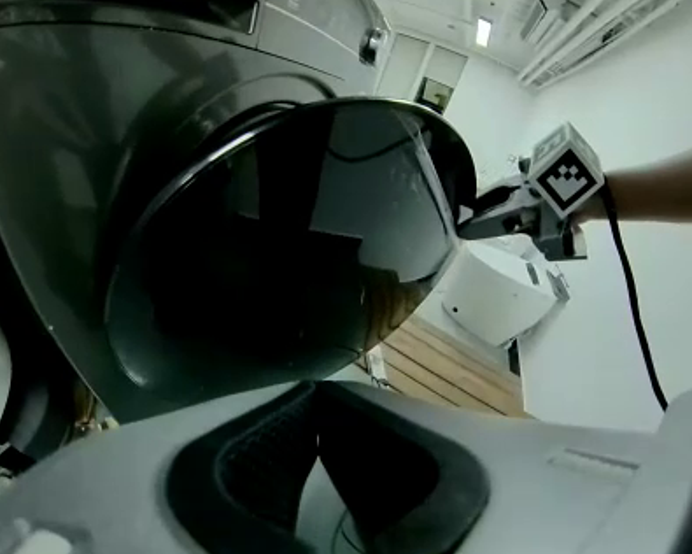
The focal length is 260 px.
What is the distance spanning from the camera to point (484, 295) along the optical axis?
1508 millimetres

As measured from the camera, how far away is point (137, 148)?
141 mm

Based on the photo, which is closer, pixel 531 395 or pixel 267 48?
pixel 267 48

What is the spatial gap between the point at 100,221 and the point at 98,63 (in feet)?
0.368

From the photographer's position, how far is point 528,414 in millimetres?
1128

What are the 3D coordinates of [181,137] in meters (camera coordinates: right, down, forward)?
(-0.129, -0.110, 0.169)

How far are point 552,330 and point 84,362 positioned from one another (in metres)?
1.888

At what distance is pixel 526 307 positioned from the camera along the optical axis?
1.416 meters

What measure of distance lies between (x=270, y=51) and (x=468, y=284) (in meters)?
1.617

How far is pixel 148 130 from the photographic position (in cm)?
14.0

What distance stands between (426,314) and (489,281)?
0.420 meters

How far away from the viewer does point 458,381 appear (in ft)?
3.689

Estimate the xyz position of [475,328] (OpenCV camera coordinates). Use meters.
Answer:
(0.826, 0.334, 1.625)

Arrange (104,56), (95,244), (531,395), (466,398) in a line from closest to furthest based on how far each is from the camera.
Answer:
(104,56)
(95,244)
(466,398)
(531,395)

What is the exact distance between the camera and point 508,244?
6.743 ft

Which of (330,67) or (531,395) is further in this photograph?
(531,395)

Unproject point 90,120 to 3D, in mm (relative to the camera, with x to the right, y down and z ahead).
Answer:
(-153, -94, 100)

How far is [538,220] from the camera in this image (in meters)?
0.289

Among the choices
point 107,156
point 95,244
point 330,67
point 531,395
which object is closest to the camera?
point 107,156

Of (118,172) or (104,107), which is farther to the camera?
(118,172)

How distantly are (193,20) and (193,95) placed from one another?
5.7 cm

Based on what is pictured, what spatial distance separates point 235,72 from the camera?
6.81 inches

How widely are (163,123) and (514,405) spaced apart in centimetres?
154.9
